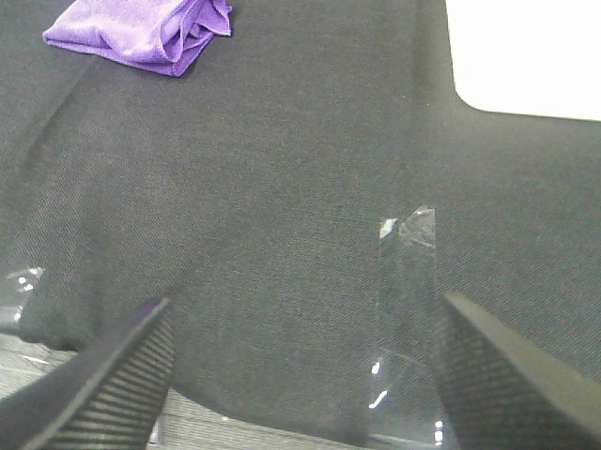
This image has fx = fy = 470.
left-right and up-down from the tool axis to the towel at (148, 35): Left by 5.7 inches and up by 2.6 inches
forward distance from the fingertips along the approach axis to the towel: 16.1 inches
